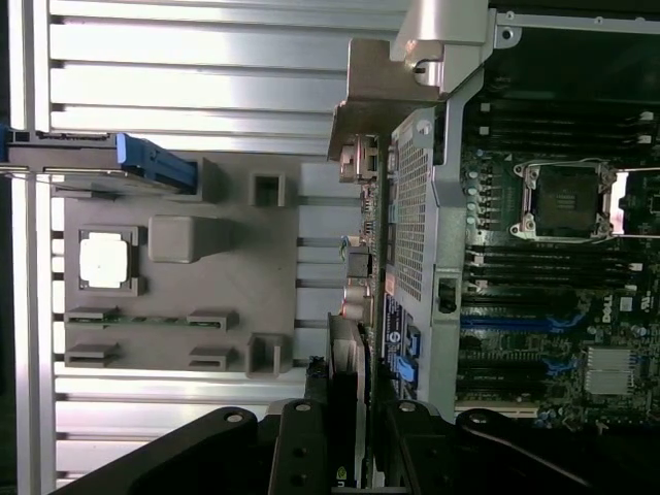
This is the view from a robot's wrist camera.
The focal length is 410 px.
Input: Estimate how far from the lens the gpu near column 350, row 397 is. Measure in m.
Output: Roughly 0.13 m.
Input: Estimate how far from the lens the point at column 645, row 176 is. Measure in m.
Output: Roughly 0.38 m.
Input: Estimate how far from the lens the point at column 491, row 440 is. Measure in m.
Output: Roughly 0.09 m.
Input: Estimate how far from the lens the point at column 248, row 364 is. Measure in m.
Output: Roughly 0.35 m.
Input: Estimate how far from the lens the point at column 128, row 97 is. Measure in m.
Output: Roughly 0.38 m.
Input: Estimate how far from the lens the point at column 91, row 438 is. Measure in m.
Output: Roughly 0.40 m.
